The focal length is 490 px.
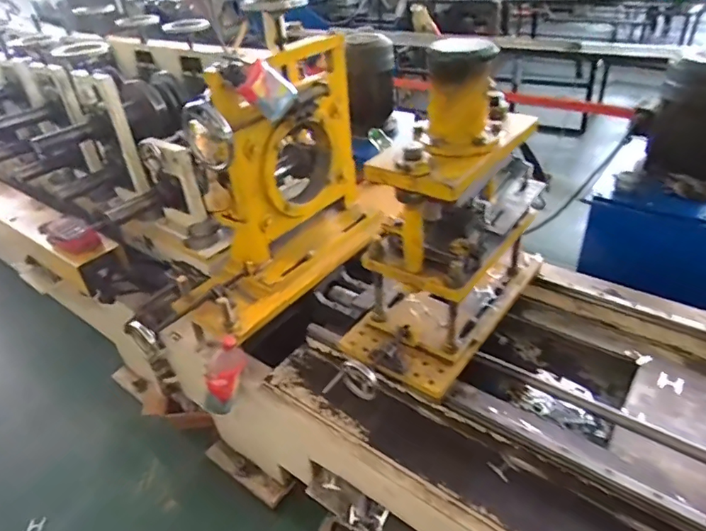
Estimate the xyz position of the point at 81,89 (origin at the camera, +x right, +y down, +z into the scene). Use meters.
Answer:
(-0.896, -0.579, 1.618)

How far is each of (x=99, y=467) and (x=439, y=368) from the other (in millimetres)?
1326

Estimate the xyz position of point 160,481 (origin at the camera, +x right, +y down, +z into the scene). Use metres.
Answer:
(-0.639, 0.717, 1.627)

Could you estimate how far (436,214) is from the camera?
1103 mm

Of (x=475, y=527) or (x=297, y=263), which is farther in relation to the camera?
(x=297, y=263)

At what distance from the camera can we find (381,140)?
215.0 centimetres

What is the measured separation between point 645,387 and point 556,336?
0.27 metres

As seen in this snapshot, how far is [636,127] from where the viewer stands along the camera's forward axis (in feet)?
5.91

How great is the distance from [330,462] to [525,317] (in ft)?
2.21

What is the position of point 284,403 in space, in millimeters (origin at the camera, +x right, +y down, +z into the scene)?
(-171, 344, 1221)

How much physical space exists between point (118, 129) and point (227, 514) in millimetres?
1268

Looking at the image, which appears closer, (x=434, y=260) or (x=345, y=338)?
(x=434, y=260)

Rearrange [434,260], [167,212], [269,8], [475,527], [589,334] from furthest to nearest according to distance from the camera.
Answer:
[167,212] > [589,334] > [269,8] > [434,260] > [475,527]

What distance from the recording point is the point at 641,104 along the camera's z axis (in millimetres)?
1633

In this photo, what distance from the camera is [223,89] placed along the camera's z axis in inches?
44.25

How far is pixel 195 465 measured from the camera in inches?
64.52

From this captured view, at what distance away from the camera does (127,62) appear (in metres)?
2.07

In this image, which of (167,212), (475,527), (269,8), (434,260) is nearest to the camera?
(475,527)

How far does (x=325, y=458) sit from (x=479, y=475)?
0.38 meters

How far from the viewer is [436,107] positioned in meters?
1.00

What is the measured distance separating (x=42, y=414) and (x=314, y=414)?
1.35 meters

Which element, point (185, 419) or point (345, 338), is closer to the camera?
point (345, 338)

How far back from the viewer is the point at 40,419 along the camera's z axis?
1883 mm
